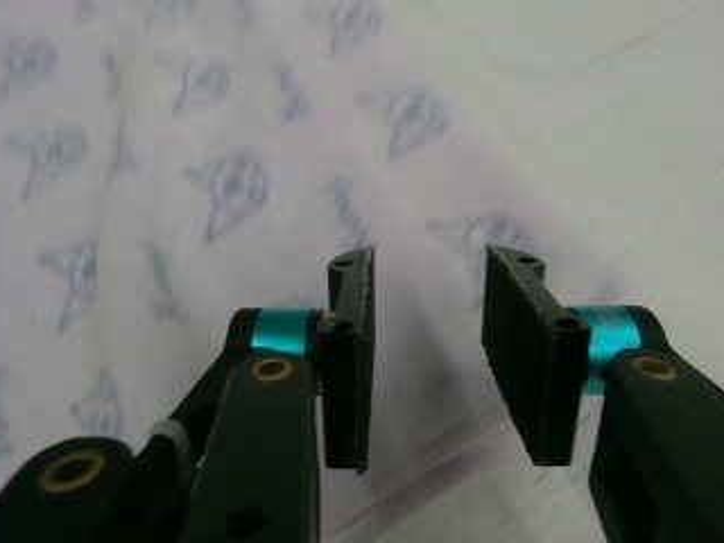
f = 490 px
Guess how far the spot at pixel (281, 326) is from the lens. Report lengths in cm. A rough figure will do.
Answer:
8 centimetres
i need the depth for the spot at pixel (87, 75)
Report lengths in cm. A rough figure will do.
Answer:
21 centimetres
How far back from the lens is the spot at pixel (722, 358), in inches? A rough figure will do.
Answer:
5 inches
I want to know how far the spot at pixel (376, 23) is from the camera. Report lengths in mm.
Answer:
199 millimetres
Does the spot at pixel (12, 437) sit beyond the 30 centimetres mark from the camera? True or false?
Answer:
false
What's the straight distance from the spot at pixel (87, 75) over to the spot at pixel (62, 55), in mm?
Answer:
21 millimetres
